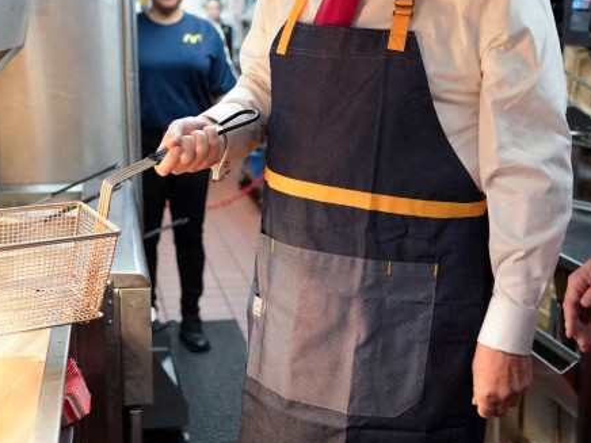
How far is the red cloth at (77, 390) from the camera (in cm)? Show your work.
Edge pixels: (75, 359), (75, 423)
Physical size ≈ 10.4 cm
Apparent size = 423 − 359 = 64 px
Focal length ≈ 930 px
Depth = focal length × physical size / apparent size = 930 × 10.4 / 64 = 151.1 cm
